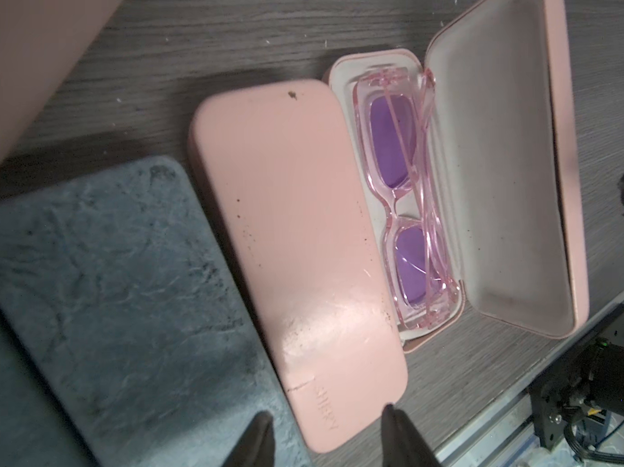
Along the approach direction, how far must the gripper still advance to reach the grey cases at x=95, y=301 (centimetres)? 1.9cm
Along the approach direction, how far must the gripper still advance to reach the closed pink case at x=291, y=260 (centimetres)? 5.3cm
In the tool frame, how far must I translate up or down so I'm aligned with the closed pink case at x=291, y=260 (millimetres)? 29mm up
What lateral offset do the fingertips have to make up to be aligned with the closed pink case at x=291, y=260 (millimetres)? 14mm to the left
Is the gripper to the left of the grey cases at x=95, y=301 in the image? No
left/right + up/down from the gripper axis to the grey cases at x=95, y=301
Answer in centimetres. 7.4cm to the left, 3.3cm up
